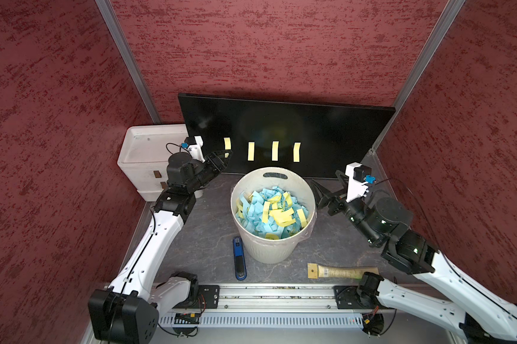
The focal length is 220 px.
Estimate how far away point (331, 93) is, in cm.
101.7
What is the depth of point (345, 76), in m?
0.950
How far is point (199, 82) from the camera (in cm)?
97.5
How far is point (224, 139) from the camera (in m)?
0.711
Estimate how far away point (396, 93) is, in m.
1.020
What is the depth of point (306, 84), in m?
0.981
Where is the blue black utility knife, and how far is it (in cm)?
(238, 249), 83.0 cm
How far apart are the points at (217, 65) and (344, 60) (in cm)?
53.4
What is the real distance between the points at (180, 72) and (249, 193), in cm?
61.6
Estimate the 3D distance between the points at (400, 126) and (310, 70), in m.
0.532
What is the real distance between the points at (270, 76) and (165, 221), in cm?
73.5
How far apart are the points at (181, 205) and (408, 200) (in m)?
0.986
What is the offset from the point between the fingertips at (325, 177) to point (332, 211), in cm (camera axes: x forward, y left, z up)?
-7.0, 0.2, -8.3
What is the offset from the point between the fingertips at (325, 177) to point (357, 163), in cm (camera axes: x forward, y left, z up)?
-9.5, -4.9, 3.9
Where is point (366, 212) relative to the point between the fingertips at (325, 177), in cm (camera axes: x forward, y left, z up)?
-10.4, -6.7, -7.7
